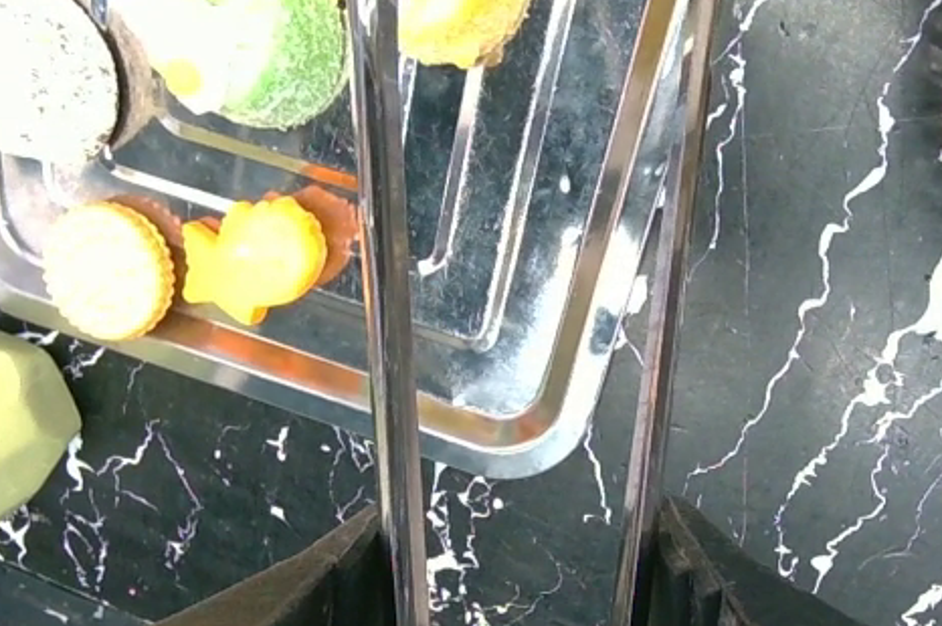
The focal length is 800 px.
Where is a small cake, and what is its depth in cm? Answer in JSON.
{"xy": [108, 259], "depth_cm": 27.8}
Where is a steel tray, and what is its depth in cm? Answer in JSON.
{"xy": [538, 152], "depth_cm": 24.8}
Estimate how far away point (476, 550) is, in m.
0.321
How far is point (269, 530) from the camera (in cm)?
34.0
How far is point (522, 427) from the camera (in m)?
0.288
